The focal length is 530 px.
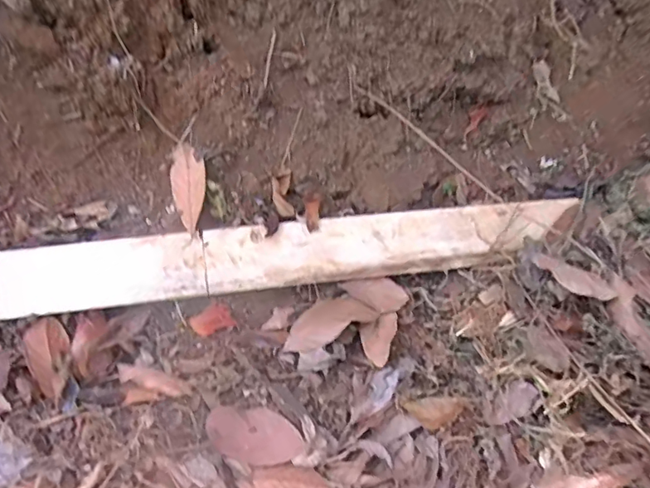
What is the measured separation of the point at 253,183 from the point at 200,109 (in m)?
0.131

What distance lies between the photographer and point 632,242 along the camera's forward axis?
2.604 ft

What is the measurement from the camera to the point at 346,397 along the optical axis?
77.9 centimetres

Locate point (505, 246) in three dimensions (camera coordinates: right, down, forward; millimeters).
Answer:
(279, 5, 847)

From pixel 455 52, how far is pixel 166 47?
0.419 m

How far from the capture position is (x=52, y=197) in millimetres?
760

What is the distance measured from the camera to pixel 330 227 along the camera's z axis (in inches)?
31.28

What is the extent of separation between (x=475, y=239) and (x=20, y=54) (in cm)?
70.4

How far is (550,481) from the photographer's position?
0.752 metres

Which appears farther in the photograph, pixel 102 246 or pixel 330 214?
pixel 330 214

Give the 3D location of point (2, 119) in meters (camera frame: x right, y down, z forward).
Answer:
(-0.449, -0.173, 0.717)

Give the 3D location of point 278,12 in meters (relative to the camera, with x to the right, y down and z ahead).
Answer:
(-0.065, -0.323, 0.741)

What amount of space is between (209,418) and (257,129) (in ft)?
1.383

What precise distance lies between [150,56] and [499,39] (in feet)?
1.661

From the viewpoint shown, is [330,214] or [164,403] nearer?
[164,403]

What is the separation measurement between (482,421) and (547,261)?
0.248 metres

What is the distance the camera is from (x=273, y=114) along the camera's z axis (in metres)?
0.778

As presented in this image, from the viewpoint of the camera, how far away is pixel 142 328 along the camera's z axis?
0.785 meters

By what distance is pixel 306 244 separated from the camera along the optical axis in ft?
2.602

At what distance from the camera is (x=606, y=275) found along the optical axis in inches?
30.56
